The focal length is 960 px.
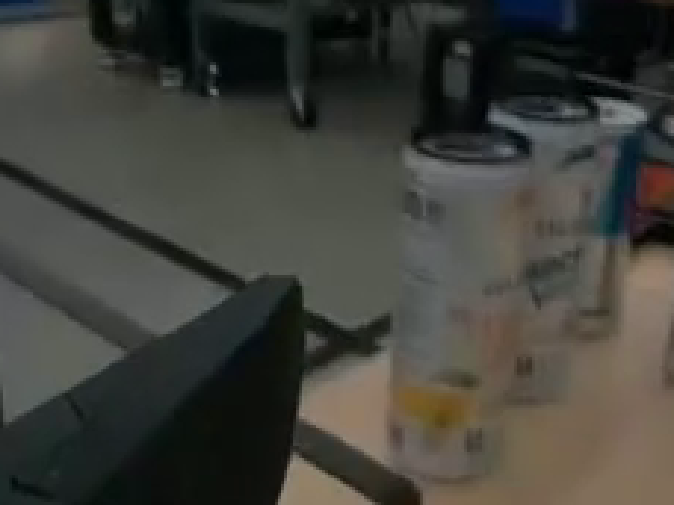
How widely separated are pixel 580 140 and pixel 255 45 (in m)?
3.854

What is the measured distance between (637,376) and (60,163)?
9.926ft

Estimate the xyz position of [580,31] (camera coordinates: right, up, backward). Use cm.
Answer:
(85.8, 78.2, -324.8)

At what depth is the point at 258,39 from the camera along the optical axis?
4.163 meters

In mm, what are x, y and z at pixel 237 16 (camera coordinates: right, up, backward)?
(-380, 939, -3846)

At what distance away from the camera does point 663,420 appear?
1.602 feet

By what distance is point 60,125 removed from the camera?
12.096 ft

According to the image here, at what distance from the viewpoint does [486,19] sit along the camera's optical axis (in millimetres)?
3379

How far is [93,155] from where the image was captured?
11.287ft

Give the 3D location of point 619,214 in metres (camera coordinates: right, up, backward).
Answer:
(0.164, 0.022, -0.540)

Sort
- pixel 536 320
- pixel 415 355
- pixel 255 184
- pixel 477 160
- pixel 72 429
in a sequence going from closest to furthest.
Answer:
pixel 72 429, pixel 477 160, pixel 415 355, pixel 536 320, pixel 255 184

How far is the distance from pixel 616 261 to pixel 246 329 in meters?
0.496

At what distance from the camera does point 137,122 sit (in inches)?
147.86

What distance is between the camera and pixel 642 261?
0.772 metres

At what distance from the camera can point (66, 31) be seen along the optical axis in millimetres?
4898

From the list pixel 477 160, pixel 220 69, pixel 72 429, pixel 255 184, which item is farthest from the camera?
pixel 220 69

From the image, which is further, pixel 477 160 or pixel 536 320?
pixel 536 320

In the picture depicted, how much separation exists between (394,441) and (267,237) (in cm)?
240.7

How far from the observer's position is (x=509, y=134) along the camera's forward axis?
41.1 cm

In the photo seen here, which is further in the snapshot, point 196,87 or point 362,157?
point 196,87

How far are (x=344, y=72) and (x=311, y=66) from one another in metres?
0.671

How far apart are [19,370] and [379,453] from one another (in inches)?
72.17

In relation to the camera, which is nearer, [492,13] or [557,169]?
[557,169]
